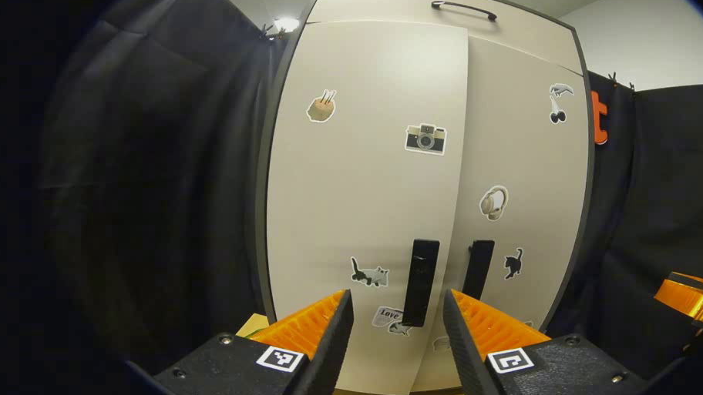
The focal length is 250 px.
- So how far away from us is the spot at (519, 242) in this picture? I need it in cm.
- Around 21.6 cm.
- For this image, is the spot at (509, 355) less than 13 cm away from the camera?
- Yes.
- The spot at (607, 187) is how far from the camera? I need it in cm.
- Around 62.1 cm.
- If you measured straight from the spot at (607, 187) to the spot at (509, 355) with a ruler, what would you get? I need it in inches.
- Around 46.0 in.
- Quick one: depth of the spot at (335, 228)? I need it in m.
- Around 0.217 m.
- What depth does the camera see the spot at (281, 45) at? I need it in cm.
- Around 73.9 cm.
